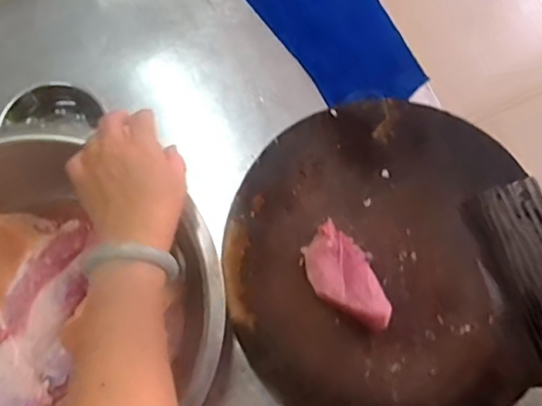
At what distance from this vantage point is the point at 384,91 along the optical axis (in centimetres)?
69.6

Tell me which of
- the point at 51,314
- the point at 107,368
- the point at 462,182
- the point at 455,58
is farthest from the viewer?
the point at 455,58

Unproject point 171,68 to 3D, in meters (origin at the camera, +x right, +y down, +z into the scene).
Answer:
(-0.136, -0.186, 0.720)

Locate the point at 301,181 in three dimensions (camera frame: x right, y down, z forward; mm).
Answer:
(36, -25, 614)

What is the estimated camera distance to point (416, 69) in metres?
0.719

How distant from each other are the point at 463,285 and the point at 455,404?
0.408 feet

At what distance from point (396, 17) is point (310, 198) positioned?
5.473 ft

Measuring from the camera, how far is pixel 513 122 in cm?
201.8

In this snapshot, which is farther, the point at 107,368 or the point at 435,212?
the point at 435,212

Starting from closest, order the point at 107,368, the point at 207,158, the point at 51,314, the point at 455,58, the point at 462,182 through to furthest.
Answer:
the point at 107,368, the point at 51,314, the point at 462,182, the point at 207,158, the point at 455,58

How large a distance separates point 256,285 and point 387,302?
0.465 feet

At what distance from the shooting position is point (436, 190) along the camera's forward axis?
0.621 meters

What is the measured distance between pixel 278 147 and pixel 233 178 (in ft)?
0.294

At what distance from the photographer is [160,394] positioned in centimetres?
34.1

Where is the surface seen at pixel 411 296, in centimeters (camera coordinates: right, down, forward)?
(15.6, 10.3, 58.6)

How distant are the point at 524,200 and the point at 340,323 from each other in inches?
8.93

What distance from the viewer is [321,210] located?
0.608 metres

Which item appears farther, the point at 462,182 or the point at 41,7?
the point at 41,7

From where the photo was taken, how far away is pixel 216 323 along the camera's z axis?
0.511 meters

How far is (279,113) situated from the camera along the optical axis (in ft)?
2.260

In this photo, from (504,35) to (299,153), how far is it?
1643 millimetres

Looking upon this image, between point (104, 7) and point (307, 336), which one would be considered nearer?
point (307, 336)

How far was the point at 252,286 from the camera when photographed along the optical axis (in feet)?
1.890
